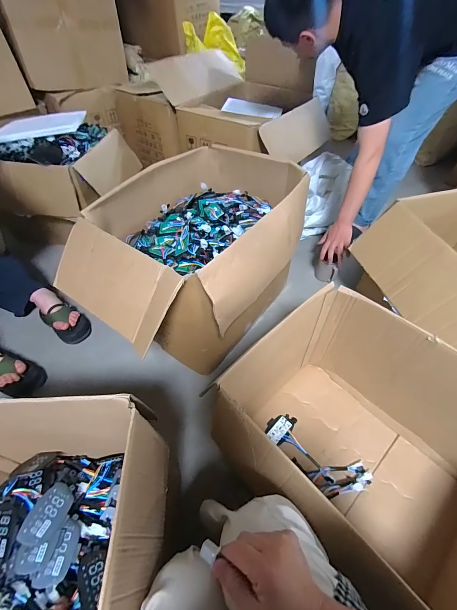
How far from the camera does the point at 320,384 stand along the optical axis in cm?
97.5

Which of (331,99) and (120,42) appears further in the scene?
(331,99)

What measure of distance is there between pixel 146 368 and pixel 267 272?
537 mm

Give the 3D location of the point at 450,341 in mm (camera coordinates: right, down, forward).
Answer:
(586, 97, 760)

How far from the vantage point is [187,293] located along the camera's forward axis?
70.2 cm

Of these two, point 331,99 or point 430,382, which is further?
point 331,99

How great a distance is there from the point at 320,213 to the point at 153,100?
37.74 inches

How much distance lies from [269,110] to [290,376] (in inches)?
51.17

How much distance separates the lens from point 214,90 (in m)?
1.453

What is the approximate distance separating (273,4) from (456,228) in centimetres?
98.8

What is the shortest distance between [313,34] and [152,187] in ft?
2.285

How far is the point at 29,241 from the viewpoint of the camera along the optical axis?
129.8cm

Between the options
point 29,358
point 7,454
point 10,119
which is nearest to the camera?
point 7,454

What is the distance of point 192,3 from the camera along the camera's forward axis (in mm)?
1707

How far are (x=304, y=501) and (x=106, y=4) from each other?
208.6cm

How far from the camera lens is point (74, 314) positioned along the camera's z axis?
109.4 cm

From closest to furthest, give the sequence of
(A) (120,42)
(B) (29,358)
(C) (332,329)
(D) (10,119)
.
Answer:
(C) (332,329) → (B) (29,358) → (D) (10,119) → (A) (120,42)

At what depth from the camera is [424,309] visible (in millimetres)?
808

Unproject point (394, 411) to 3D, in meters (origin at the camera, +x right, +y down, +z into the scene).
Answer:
(0.507, 0.326, 0.881)

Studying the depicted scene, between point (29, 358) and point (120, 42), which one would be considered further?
point (120, 42)

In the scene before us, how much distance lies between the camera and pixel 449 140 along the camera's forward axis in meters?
1.698

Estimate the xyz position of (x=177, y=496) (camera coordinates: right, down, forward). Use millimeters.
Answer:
(-136, 508, 763)

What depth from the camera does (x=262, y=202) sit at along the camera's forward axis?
107.1 centimetres
